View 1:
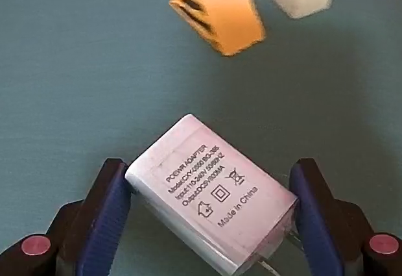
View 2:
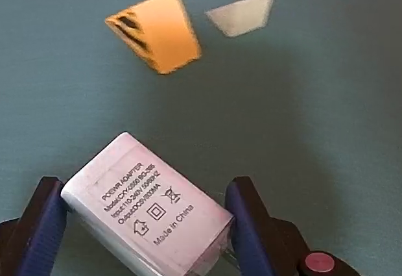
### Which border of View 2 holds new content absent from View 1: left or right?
Right

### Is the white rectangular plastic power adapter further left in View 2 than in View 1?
Yes

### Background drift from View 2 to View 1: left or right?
Right

